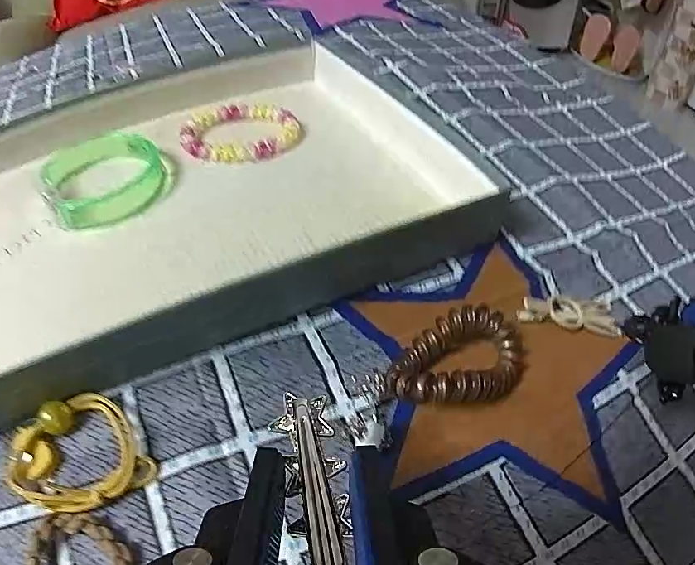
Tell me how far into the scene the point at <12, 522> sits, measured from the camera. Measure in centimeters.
approx. 14.4 cm

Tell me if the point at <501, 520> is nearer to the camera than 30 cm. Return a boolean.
true

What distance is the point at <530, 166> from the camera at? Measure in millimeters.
approx. 311 mm

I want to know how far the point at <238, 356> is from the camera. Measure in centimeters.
approx. 20.0 cm

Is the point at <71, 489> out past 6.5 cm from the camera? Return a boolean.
true

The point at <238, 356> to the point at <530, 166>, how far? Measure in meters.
approx. 0.223 m

